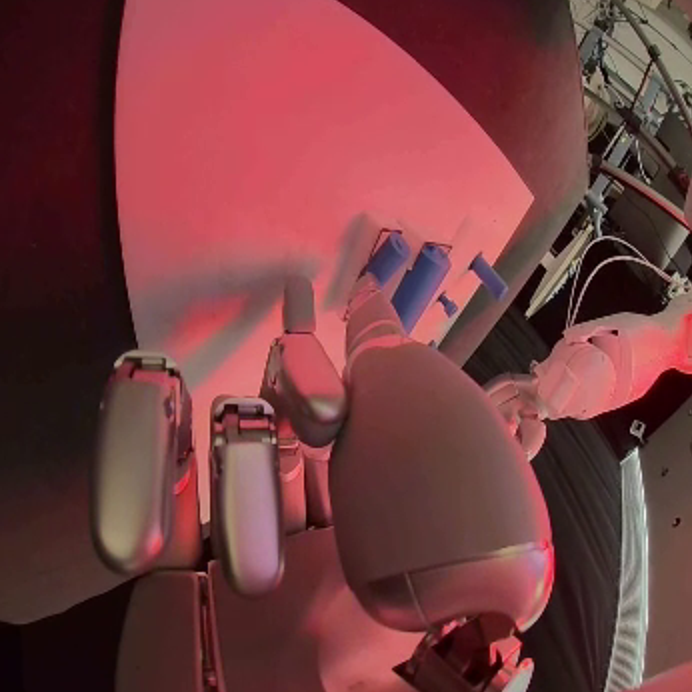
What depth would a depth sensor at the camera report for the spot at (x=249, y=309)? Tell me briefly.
12.3 cm from the camera.

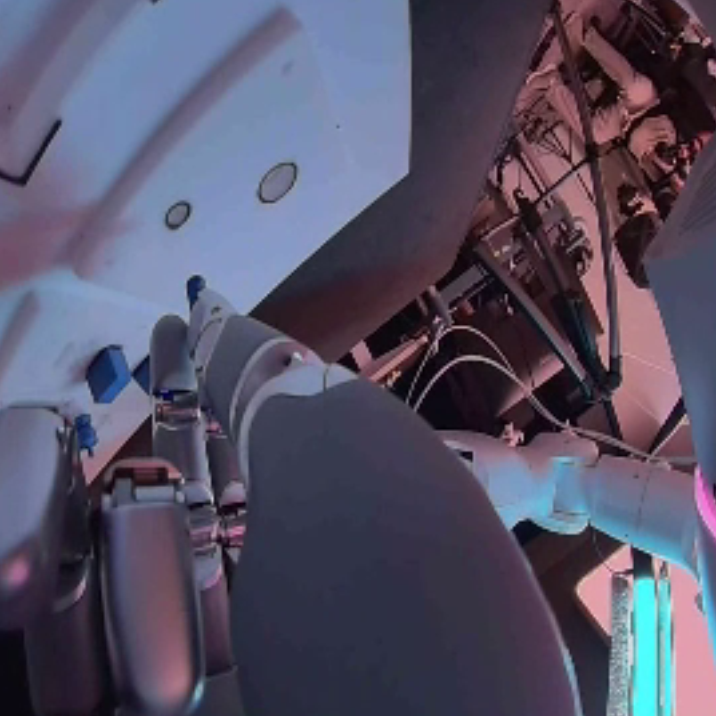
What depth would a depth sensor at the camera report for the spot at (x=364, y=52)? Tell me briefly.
14.2 cm from the camera.

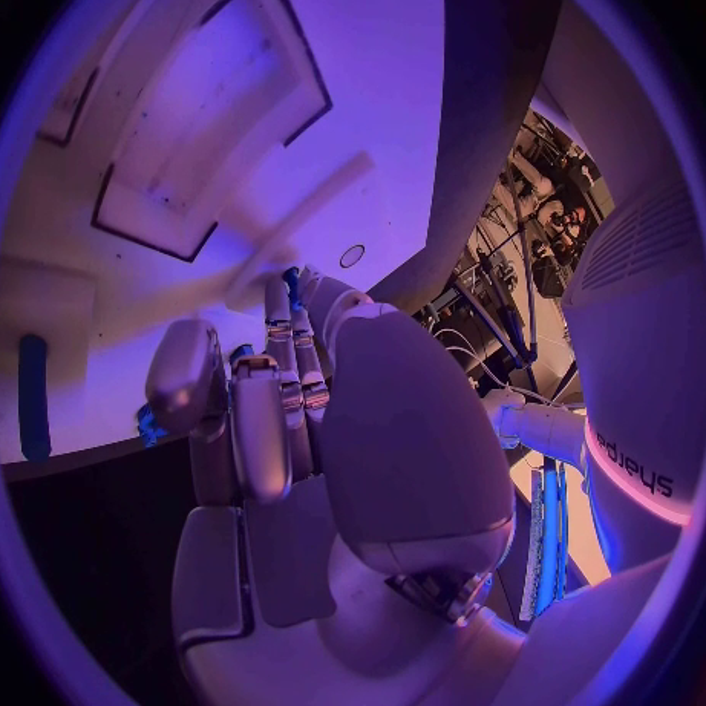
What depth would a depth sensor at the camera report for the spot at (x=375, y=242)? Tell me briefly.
16.4 cm from the camera.

